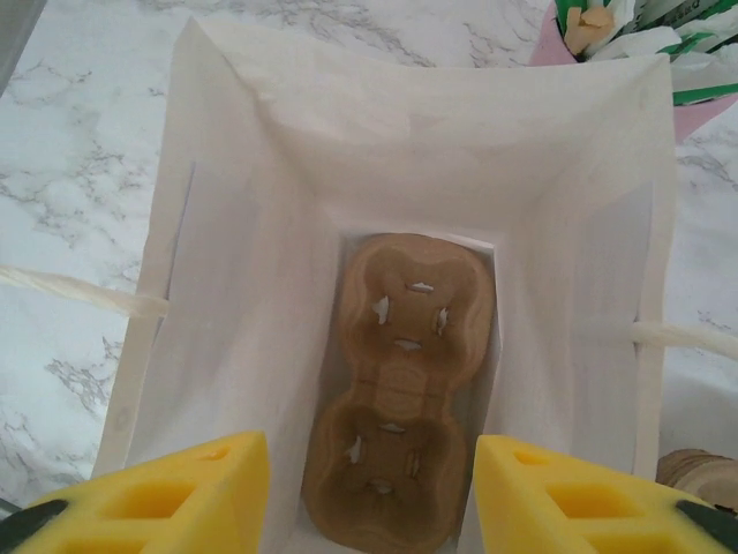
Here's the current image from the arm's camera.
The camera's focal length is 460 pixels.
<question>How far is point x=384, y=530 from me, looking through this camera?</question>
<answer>about 30.0 cm</answer>
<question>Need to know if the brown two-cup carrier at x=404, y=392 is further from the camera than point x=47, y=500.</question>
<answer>yes</answer>
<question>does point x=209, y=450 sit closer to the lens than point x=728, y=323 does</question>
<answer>yes</answer>
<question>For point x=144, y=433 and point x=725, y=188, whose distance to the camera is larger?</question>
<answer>point x=725, y=188</answer>
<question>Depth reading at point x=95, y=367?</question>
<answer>about 38.6 cm</answer>
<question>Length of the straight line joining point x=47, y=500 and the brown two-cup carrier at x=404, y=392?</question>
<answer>about 26.0 cm</answer>
